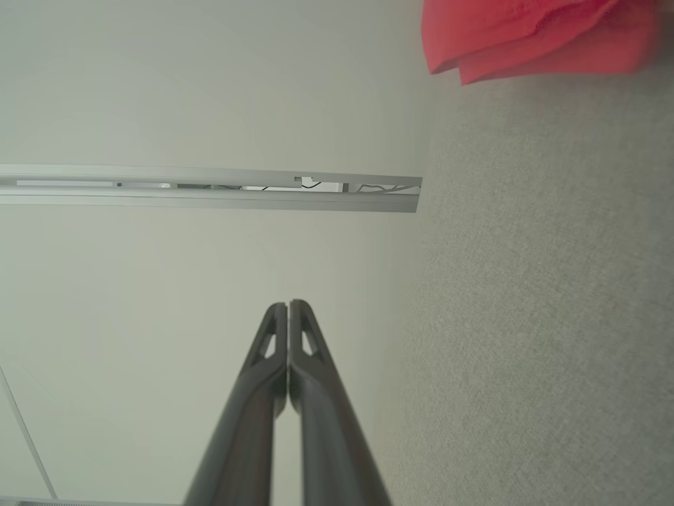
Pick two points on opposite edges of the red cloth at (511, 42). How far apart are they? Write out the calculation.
True size ≈ 10.7 cm
Edge pixels: (423, 42), (654, 42)
Size in the image = 654 − 423 = 231 px
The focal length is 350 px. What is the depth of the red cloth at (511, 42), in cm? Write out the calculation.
Depth = focal length × true size ÷ size in the image = 350 × 10.7 ÷ 231 = 16.2 cm
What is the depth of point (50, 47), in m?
0.586
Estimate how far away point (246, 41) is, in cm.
58.1
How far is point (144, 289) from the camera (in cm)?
76.7
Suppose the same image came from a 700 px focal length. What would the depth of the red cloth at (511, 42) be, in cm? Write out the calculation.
Depth = focal length × true size ÷ size in the image = 700 × 10.7 ÷ 231 = 32.4 cm
